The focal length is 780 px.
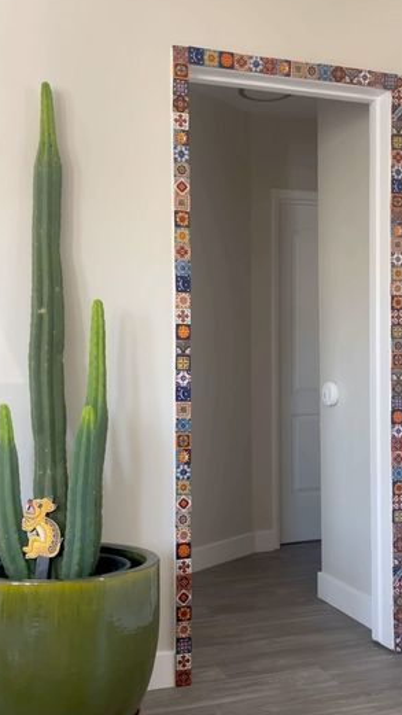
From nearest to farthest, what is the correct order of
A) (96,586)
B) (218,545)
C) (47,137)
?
1. (96,586)
2. (47,137)
3. (218,545)

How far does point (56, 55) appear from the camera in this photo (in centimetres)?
249

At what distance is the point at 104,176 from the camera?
2.55 metres

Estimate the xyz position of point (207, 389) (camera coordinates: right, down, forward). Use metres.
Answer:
(0.04, 0.17, 4.20)

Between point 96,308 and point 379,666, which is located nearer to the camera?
point 96,308

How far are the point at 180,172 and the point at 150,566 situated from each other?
128 cm

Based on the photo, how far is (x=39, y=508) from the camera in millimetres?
2122

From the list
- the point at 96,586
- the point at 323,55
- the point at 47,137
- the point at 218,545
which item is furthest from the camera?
the point at 218,545

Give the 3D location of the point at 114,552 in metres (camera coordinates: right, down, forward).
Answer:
(-0.27, 0.60, 2.39)

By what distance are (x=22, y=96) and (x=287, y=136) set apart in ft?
8.25

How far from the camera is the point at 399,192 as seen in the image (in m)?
2.90

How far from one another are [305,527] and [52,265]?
9.67 feet

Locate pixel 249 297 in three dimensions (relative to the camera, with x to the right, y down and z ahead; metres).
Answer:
(0.28, -0.35, 4.55)

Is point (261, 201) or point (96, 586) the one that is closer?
point (96, 586)

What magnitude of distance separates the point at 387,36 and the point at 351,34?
0.49ft

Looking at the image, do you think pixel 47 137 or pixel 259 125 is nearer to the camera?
pixel 47 137

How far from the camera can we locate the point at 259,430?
4579mm

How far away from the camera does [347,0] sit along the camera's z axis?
9.39 feet

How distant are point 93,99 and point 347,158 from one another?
1240mm

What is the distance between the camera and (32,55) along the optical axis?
8.08 feet

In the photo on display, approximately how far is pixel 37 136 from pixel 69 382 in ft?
2.56

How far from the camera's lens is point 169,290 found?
261 cm

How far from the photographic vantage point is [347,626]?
10.4ft
